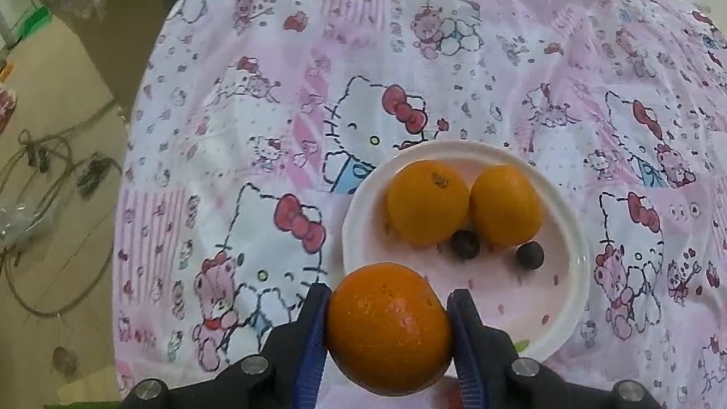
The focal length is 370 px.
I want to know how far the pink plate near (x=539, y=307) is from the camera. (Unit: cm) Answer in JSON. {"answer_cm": 26.4}
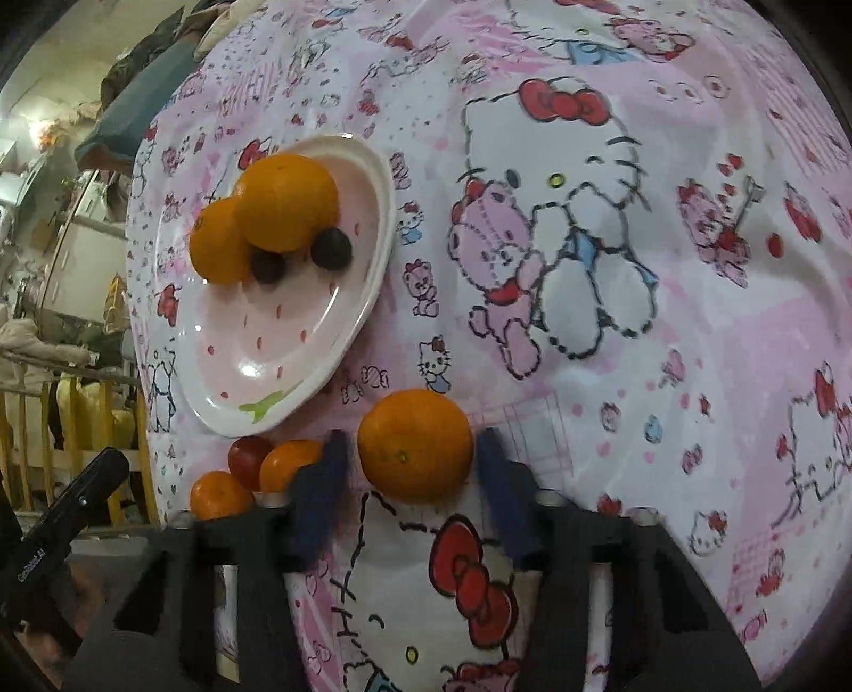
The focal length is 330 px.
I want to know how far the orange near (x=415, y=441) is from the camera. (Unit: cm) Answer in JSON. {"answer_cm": 10.6}
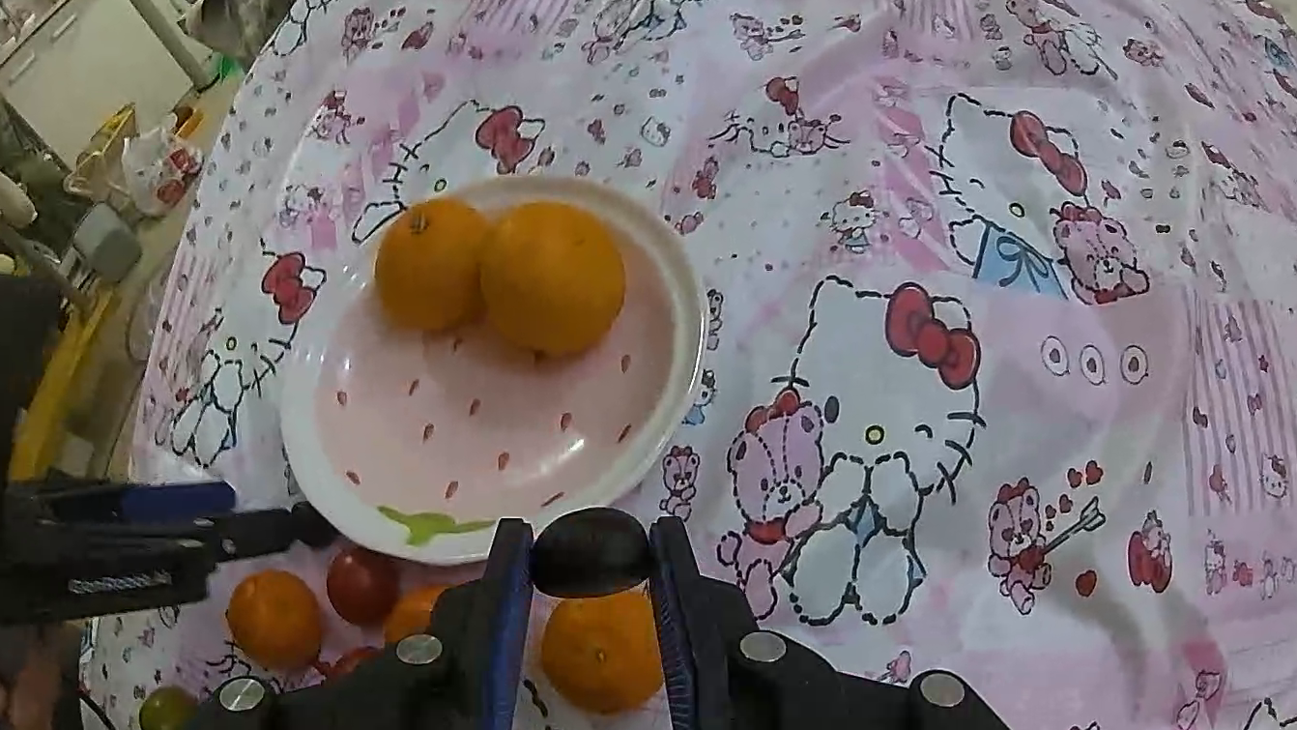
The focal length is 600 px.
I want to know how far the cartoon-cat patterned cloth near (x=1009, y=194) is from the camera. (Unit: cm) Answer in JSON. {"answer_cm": 23.1}
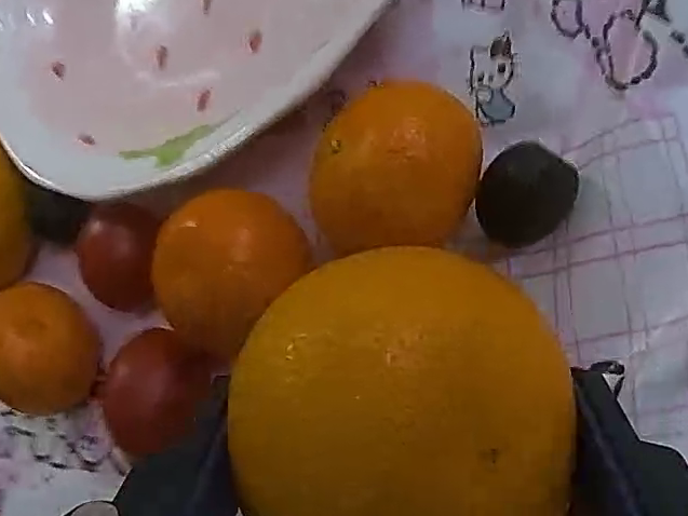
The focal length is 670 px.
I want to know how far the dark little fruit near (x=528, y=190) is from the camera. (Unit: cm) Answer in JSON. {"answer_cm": 14.6}
